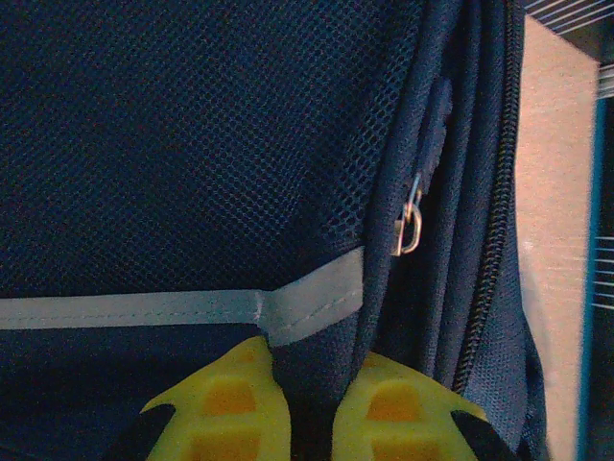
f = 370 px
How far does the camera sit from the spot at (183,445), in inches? Approximately 2.3 inches.
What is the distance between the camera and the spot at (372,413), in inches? Approximately 2.5 inches.
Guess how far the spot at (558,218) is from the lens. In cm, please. Approximately 52.3 centimeters.
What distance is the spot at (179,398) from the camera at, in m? Approximately 0.066 meters.
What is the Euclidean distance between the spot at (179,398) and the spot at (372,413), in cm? Approximately 3.4 centimeters.
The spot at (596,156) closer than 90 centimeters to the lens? Yes.
